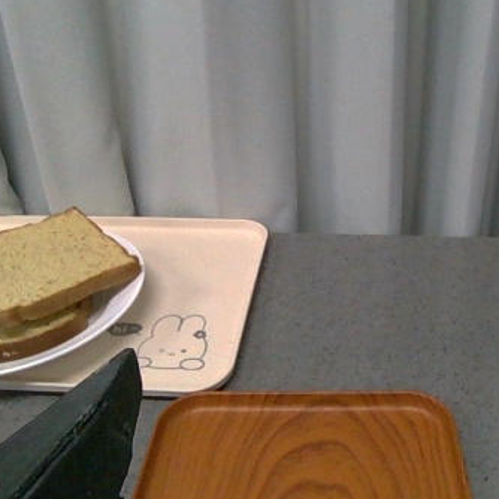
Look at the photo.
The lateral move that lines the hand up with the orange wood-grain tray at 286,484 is 1.4 in to the left.
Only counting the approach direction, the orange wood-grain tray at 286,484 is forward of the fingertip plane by 7.2 in.
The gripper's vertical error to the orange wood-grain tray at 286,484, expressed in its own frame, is 10.9 in down.
